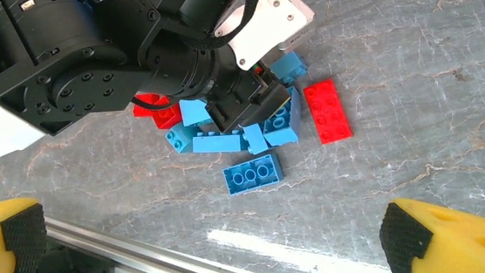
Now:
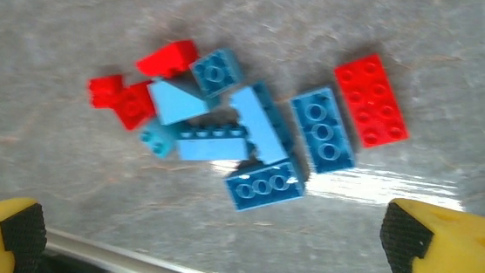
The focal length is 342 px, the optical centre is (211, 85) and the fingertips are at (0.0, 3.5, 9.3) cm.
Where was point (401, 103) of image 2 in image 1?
[350, 116]
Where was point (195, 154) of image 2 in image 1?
[205, 148]
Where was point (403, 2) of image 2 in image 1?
[349, 49]
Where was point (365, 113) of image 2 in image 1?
[322, 119]
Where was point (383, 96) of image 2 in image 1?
[334, 106]
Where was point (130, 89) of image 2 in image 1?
[165, 99]
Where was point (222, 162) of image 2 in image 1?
[223, 158]
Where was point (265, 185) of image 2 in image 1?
[253, 173]
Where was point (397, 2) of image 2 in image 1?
[345, 49]
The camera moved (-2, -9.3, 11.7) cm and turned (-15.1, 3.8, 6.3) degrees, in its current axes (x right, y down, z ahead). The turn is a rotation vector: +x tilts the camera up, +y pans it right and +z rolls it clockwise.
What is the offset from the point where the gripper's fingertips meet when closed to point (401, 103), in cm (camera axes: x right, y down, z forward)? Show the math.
Same point in image 1: (350, 116)
Lens distortion: small
Corrected for the turn = (350, 116) rotated by (15.1, -3.8, -6.3) degrees = (324, 11)
Shift in y = 11 - 103 = -92 px
Pixels from centre = 11 - 85 = -74 px
Depth = (focal length * move down - pixels from centre * move ahead) / shift = (342 * (-9.3) - (-74) * 11.7) / (-92) = (-3180.6 - (-865.8)) / (-92) = -2314.8 / (-92) = 25.2 cm
Right of the camera: about 14.2 cm
Down from the camera: about 1.3 cm
From the fingertips = (right, down, depth) - fingertips = (14.2, 1.3, 25.2) - (0.0, 3.5, 9.3) = (14.2, -2.2, 15.9) cm
Between the fingers? no
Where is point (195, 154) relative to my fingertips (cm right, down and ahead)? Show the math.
Same point in image 1: (205, 148)
Lens distortion: small
Corrected for the turn = (205, 148) rotated by (15.1, -3.8, -6.3) degrees = (184, 59)
Shift in y = 59 - 154 = -95 px
Pixels from centre = 59 - 85 = -26 px
Depth = (focal length * move down - pixels from centre * move ahead) / shift = (342 * (-9.3) - (-26) * 11.7) / (-95) = (-3180.6 - (-304.2)) / (-95) = -2876.4 / (-95) = 30.3 cm
Right of the camera = (x - centre x) * depth / focal length = (195 - 211) * 30.3 / 342 = -1.4 cm
Down from the camera = (y - centre y) * depth / focal length = (154 - 85) * 30.3 / 342 = 6.1 cm
From the fingertips = (right, down, depth) - fingertips = (-1.4, 6.1, 30.3) - (0.0, 3.5, 9.3) = (-1.4, 2.6, 21.0) cm
Between the fingers? no
